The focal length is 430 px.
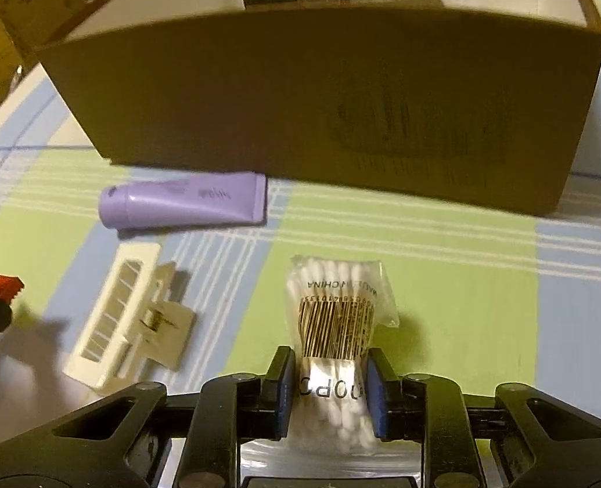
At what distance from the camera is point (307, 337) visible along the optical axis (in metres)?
0.139

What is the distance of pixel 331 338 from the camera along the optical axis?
13.6 cm

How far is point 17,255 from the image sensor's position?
0.303m

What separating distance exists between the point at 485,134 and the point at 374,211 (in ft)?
0.266

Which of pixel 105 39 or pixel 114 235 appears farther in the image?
pixel 114 235

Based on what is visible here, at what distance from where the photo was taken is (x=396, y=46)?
17.0cm

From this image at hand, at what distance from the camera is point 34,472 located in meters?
0.052

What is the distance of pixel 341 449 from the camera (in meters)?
0.123

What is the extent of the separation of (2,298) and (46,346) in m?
0.053

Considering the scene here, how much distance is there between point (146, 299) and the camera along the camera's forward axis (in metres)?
0.212

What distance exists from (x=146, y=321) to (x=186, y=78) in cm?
13.5

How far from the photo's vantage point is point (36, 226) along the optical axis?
31.8 centimetres

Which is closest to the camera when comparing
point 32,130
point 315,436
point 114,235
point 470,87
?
point 315,436

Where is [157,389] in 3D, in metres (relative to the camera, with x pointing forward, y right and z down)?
(0.089, -0.032, 0.032)

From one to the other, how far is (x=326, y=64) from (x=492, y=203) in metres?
0.120

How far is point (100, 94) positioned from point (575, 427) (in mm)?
309

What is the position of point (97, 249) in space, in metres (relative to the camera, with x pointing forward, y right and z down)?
(0.284, -0.144, 0.003)

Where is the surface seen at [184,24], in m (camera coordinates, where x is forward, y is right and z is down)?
(0.195, -0.060, -0.111)

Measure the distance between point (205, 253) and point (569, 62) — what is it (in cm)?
21.9

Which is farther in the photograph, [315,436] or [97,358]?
[97,358]

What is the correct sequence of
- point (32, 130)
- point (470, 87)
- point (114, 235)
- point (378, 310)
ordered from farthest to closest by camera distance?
point (32, 130), point (114, 235), point (470, 87), point (378, 310)

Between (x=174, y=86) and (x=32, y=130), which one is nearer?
(x=174, y=86)

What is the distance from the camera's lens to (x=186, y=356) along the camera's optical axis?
0.720ft
